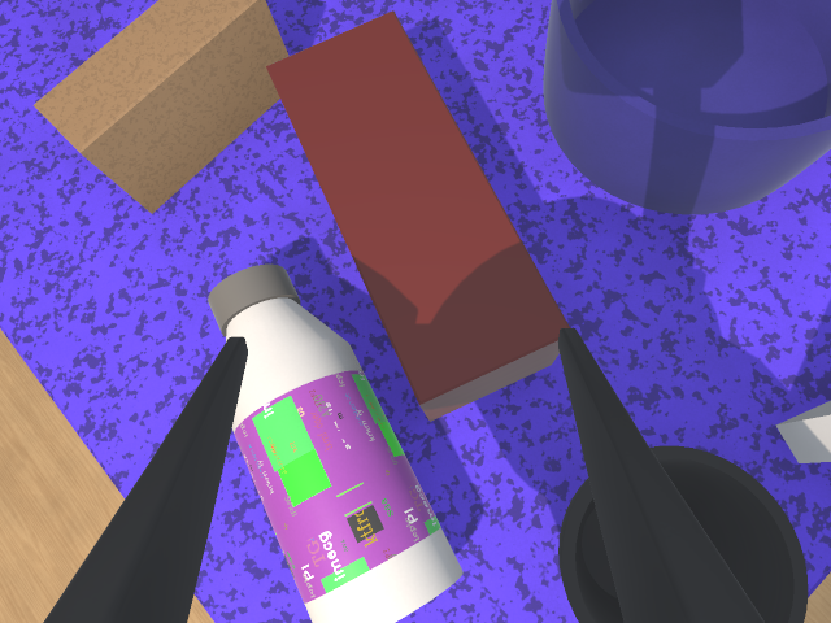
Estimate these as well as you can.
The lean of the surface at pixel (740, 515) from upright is 9°.
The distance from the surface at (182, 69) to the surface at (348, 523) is 17.1 cm.
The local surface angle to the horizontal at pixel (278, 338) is 29°.
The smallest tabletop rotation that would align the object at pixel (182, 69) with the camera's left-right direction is 46°.
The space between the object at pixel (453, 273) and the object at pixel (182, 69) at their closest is 2.4 cm.
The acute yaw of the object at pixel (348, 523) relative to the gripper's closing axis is 64°.
